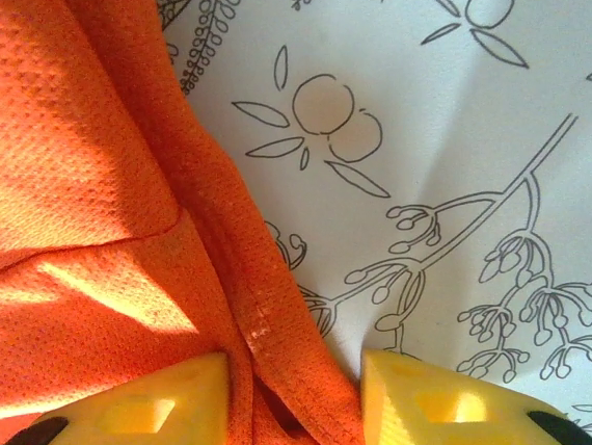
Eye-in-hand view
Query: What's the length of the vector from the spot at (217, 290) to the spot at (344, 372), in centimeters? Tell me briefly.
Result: ~3.7 cm
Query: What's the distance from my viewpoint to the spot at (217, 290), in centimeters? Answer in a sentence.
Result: I'd say 7.9 cm.
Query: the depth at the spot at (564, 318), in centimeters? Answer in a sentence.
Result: Its depth is about 8.3 cm.
